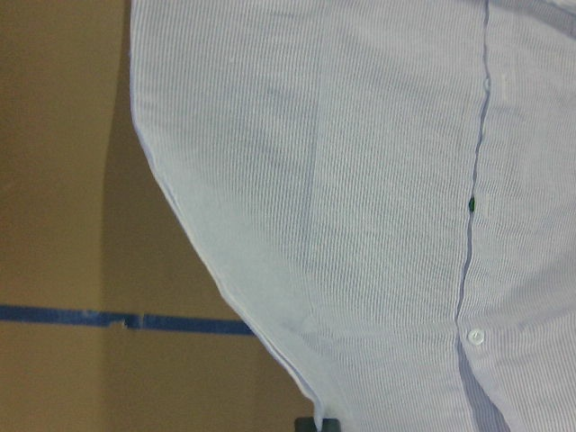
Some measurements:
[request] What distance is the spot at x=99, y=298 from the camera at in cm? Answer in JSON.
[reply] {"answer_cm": 27.6}
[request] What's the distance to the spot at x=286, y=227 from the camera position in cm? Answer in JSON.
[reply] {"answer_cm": 27.7}
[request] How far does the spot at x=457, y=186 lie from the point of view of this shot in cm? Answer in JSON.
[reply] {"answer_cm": 30.4}
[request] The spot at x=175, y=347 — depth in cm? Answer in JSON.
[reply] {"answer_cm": 28.6}
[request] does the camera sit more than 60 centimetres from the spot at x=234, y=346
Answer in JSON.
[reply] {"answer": false}
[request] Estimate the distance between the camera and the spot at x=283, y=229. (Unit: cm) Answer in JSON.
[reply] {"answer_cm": 27.7}
